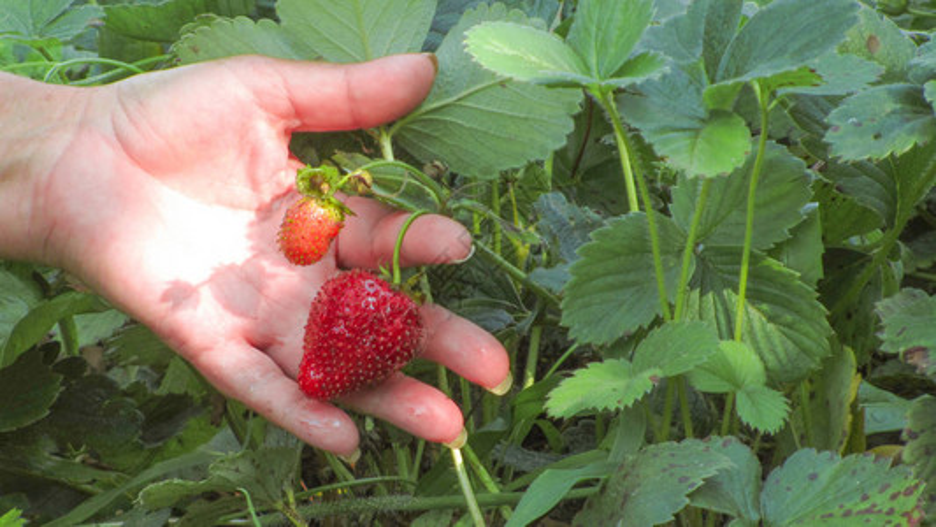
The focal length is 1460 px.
I'd like the distance from the camera to the strawberry stem at column 399, row 246.
(A) 18.5 inches
(B) 38.4 inches
(C) 12.8 inches
(D) 26.7 inches
A
Planning a pinch grasp on the large red strawberry at column 357, row 334: how wide is it?
(A) 3.0 inches
(B) 4.4 inches
(C) 1.4 inches
(D) 2.0 inches
C
distance camera the green stem at column 750, row 216
(A) 11.4 inches
(B) 16.9 inches
(C) 25.2 inches
B
